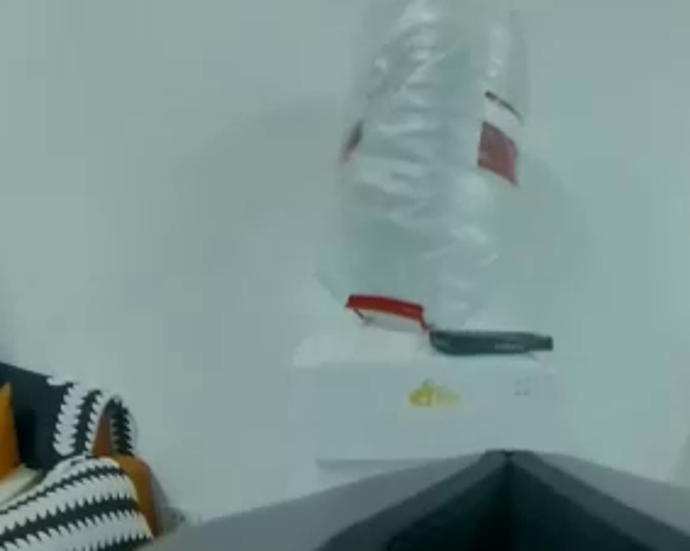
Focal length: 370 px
What's the camera's distance to pixel column 279, row 369? Tell me briefly.
Answer: The camera is 0.705 metres from pixel column 279, row 369.
whats closer to the camera pixel column 679, row 15 or the dispenser at column 430, row 381
Tell me briefly.
Answer: The dispenser at column 430, row 381 is closest.
Which has the larger distance to the camera, pixel column 669, row 374 or pixel column 459, row 240? Tell me briefly.
Answer: That's pixel column 669, row 374.
Find the distance between pixel column 652, row 49 and the camera. Tell me briefly.
Answer: Roughly 0.631 metres from the viewpoint.
Depth of pixel column 579, row 196 from the viewer? Tell me briefly.
Answer: Roughly 0.650 metres.
